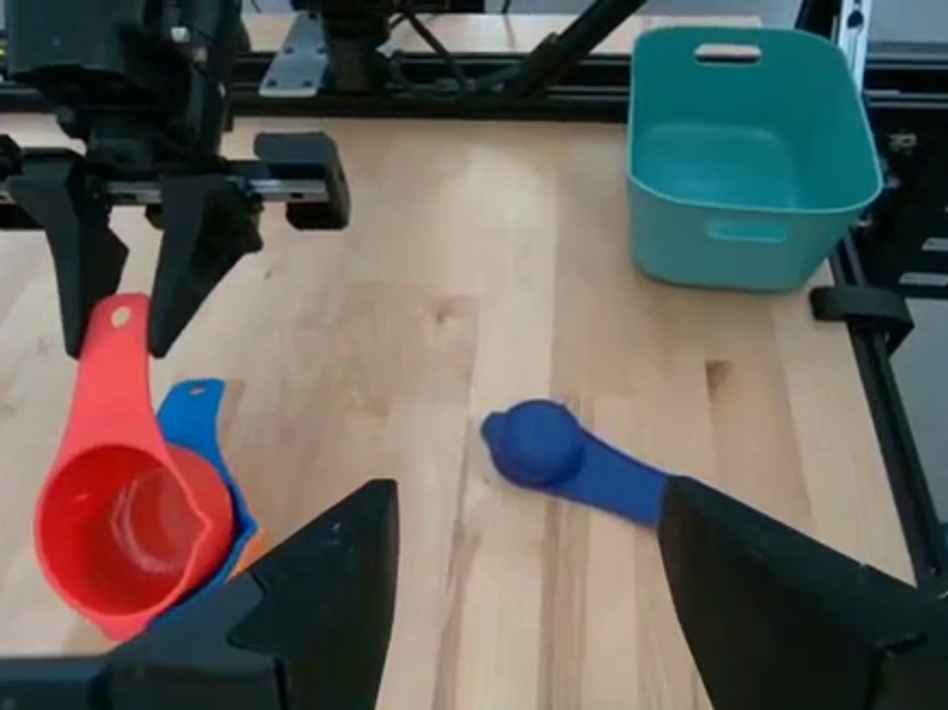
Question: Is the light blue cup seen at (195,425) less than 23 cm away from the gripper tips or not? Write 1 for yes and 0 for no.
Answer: 0

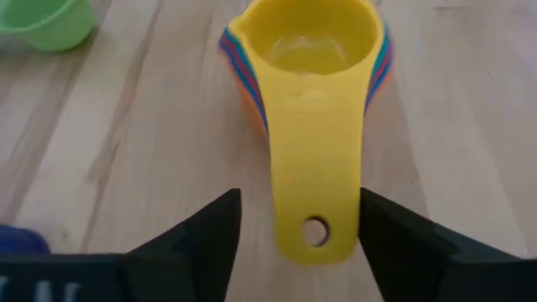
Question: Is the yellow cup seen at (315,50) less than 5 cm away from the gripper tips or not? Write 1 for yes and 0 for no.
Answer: 0

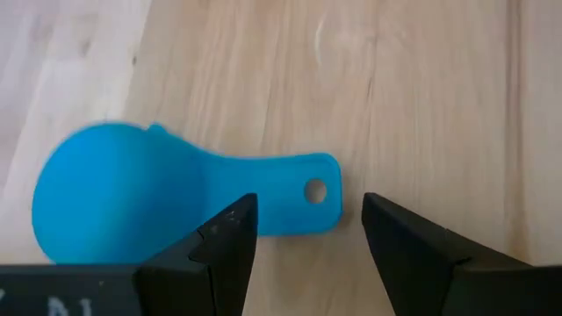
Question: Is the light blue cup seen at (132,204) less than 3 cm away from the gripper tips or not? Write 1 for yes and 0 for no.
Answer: 0

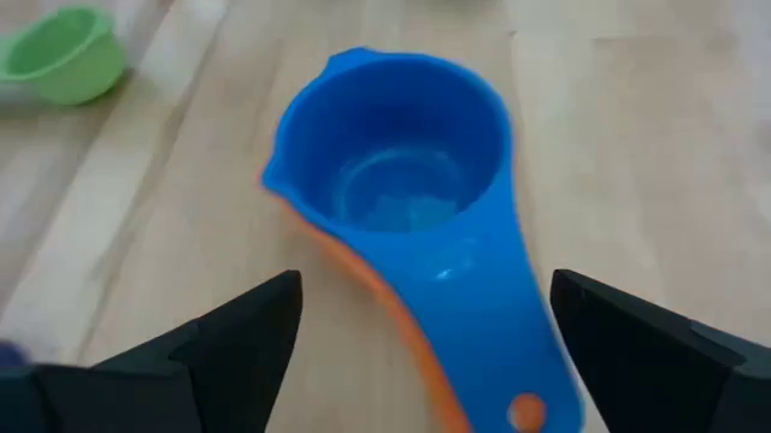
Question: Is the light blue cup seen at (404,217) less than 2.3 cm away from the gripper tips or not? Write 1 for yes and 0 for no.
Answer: 0

